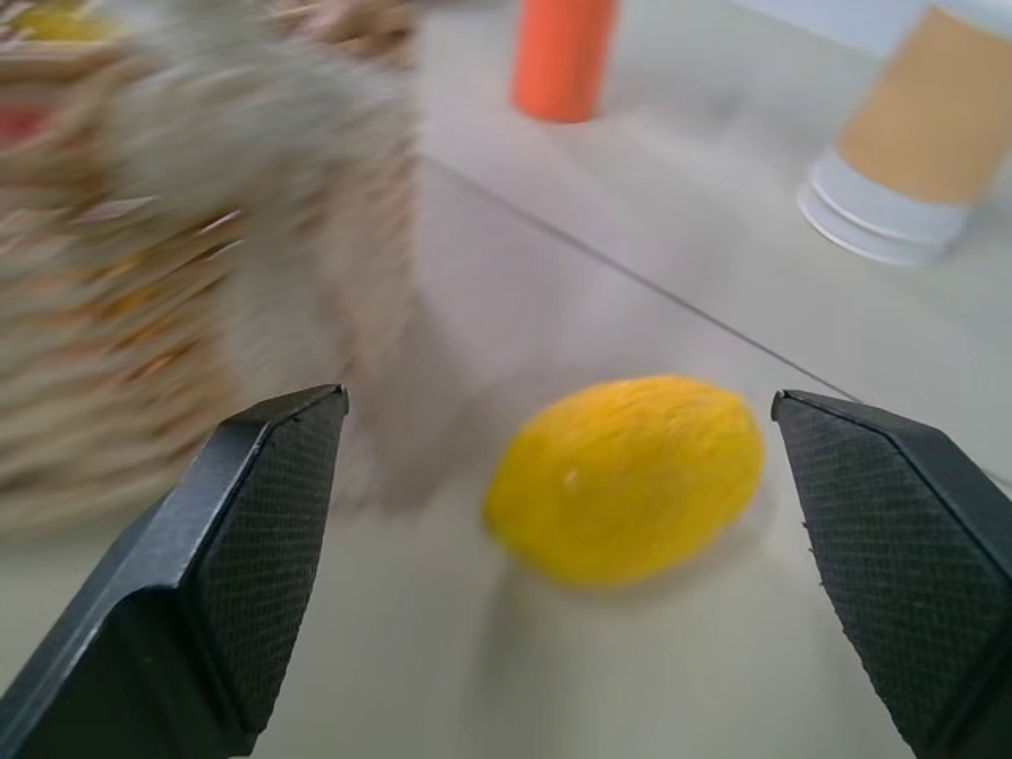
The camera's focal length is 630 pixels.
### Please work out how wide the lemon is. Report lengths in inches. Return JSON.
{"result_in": 1.9}

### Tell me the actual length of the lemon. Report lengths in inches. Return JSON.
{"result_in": 2.8}

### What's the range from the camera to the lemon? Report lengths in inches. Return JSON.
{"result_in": 5.6}

